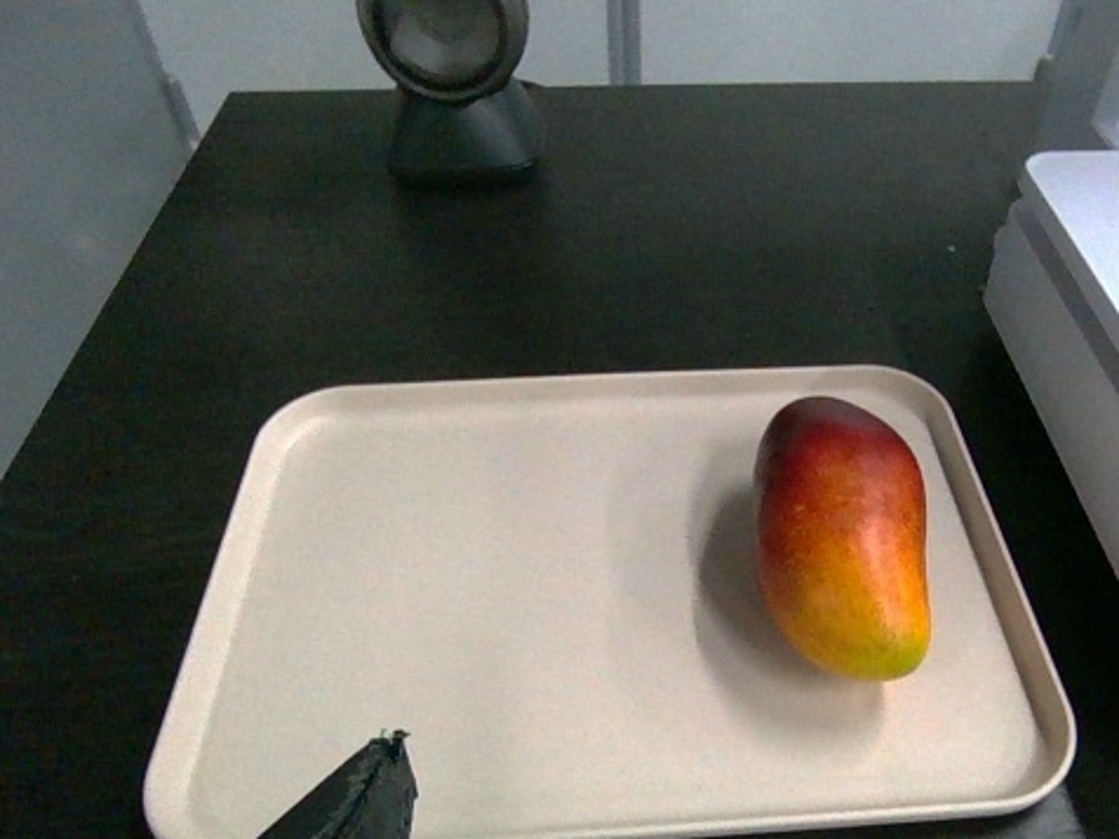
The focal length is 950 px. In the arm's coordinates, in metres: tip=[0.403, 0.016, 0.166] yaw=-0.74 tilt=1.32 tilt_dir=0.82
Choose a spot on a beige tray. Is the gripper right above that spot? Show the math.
Beige tray: pixel (473, 633)
Spot straight below the gripper: below the picture
Gap right in the picture ≈ -0.087 m
Gap up in the picture ≈ 0.167 m
Picture right, in the arm's axes = (cos(yaw), sin(yaw)) = (cos(-0.74), sin(-0.74)) = (0.738, -0.674)
Picture up, in the arm's axes = (-sin(yaw), cos(yaw)) = (0.674, 0.738)
Move = gap right × picture right + gap up × picture up = -0.087 × (0.738, -0.674) + 0.167 × (0.674, 0.738) = (0.048, 0.182) m
Goal = tip + move = (0.403, 0.016) + (0.048, 0.182) = (0.451, 0.198) m
Distance to move = √(0.048² + 0.182²) = 0.188 m
Lined up (within 0.02 m)? 0.188 ≥ 0.02, so no
